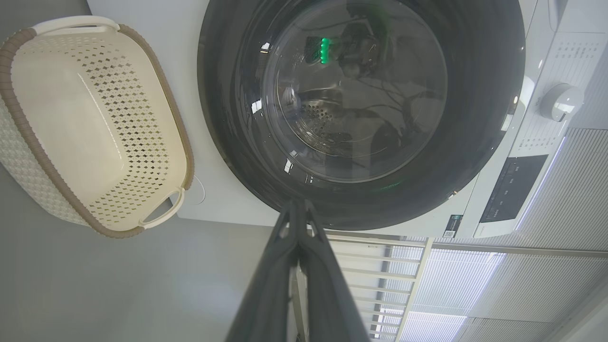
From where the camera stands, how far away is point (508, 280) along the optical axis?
2.359ft

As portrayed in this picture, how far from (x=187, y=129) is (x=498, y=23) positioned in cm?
52.0

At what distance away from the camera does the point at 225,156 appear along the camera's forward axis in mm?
425

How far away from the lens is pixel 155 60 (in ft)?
1.254

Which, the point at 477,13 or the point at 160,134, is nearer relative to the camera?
the point at 477,13

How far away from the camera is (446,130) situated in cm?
35.5

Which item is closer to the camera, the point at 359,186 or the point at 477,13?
the point at 477,13

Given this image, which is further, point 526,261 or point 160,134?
point 526,261

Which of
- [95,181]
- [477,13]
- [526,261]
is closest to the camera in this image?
[477,13]

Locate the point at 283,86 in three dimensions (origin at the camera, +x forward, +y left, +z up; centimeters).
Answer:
(38.9, 3.5, 13.3)

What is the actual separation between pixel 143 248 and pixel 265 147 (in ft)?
1.219

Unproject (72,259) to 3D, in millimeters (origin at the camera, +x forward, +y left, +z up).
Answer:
(360, 380, -154)

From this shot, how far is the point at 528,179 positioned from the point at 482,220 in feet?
0.373

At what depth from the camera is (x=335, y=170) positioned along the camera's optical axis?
0.439m

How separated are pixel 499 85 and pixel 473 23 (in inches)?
3.52

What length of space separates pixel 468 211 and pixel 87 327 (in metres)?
0.731

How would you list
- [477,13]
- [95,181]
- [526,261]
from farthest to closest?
[526,261], [95,181], [477,13]

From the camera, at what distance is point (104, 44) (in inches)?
13.14

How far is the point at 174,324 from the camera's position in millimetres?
596

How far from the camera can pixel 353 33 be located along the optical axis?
34.5cm

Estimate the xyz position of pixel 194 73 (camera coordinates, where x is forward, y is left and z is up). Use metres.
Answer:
(0.398, 0.191, 0.160)

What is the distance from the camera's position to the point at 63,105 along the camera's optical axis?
35.8cm

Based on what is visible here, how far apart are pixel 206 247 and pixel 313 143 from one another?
559 mm
